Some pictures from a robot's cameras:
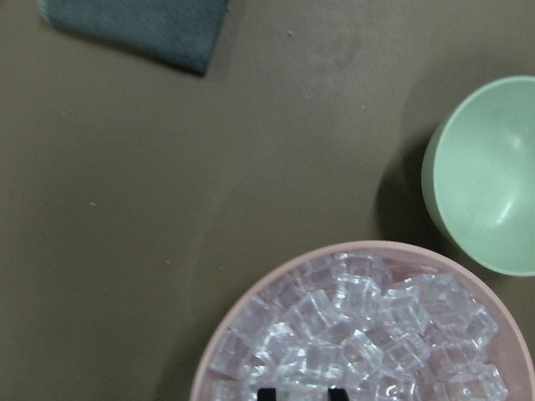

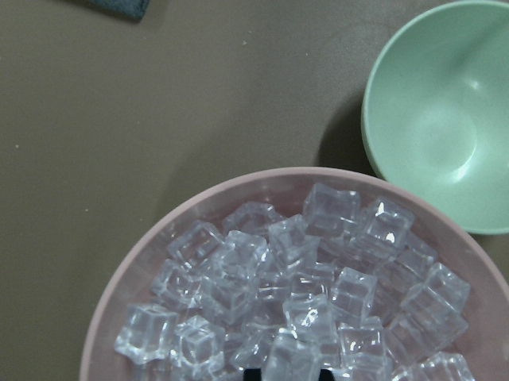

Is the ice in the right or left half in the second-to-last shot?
right
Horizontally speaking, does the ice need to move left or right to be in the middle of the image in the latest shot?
right
